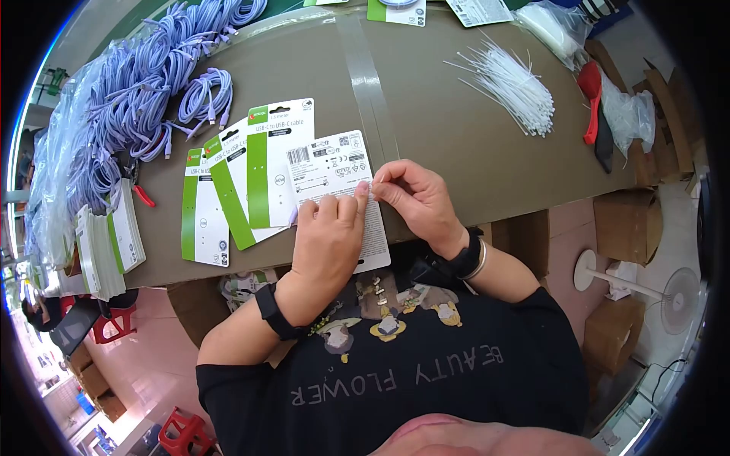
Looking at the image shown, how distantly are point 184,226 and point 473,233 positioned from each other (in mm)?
425

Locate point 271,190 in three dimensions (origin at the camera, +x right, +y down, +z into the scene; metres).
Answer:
(-0.118, -0.056, 0.296)

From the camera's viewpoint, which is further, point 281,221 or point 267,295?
point 281,221

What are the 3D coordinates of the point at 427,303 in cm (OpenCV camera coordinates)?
(7.5, 7.9, 24.3)

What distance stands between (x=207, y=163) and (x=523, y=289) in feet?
1.648

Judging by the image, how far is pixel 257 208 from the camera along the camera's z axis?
0.971 feet

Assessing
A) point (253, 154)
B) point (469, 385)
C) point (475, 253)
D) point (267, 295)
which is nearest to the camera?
point (469, 385)

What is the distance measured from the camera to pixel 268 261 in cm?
30.9

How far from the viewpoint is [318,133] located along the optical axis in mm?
295

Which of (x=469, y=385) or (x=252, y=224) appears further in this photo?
(x=252, y=224)

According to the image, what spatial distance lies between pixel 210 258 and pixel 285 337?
0.584 feet

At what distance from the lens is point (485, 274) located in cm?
26.4

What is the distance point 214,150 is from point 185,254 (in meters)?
0.175

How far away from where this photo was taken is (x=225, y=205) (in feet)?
0.972

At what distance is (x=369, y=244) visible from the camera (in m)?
0.299

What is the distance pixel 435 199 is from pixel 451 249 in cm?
6.6

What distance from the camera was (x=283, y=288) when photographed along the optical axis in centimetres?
23.0

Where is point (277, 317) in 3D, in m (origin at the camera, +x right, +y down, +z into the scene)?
(-0.086, 0.089, 0.223)

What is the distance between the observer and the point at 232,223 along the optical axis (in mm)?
298

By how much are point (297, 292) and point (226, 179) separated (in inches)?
7.87

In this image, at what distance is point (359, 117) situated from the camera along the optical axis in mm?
291

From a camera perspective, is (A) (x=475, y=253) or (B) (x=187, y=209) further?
(B) (x=187, y=209)

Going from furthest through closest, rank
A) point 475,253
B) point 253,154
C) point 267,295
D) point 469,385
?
point 253,154
point 475,253
point 267,295
point 469,385
